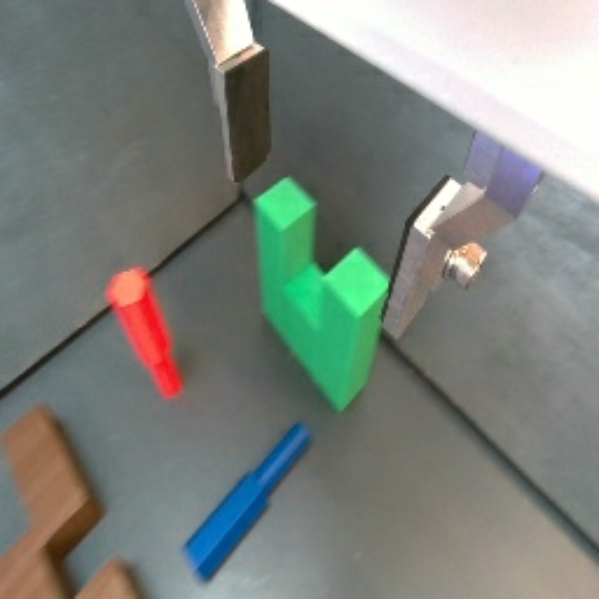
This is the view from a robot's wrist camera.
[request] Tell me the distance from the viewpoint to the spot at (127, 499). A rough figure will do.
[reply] About 26 centimetres
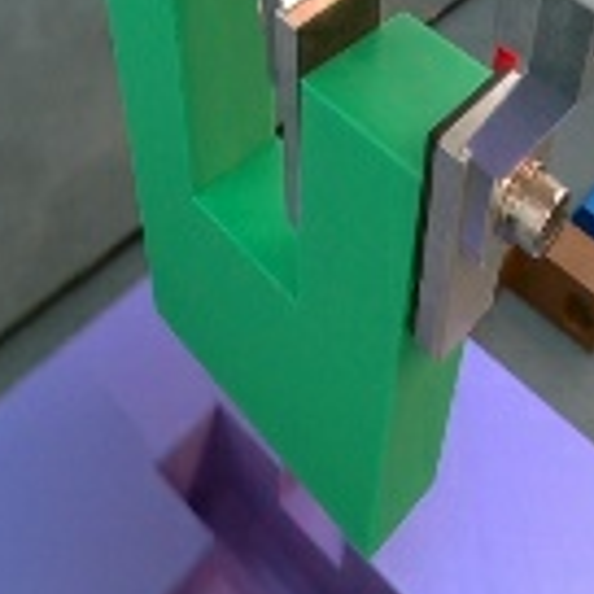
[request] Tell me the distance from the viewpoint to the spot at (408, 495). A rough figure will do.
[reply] About 19 centimetres
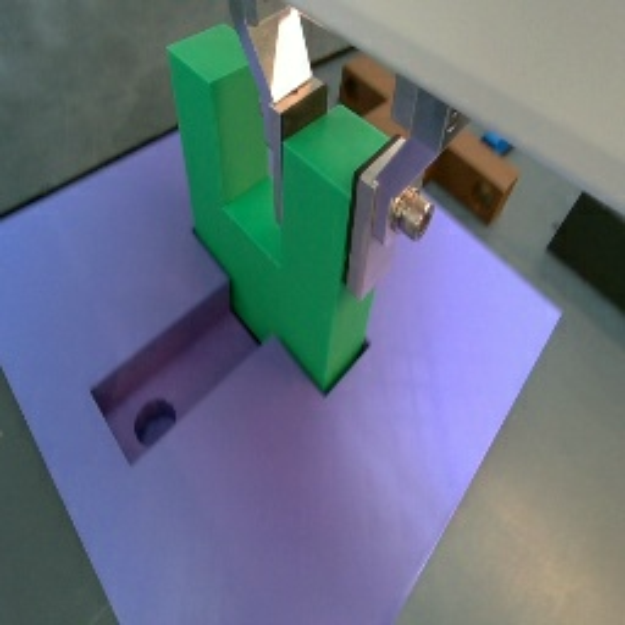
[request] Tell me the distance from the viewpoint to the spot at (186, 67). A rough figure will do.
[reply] About 15 centimetres
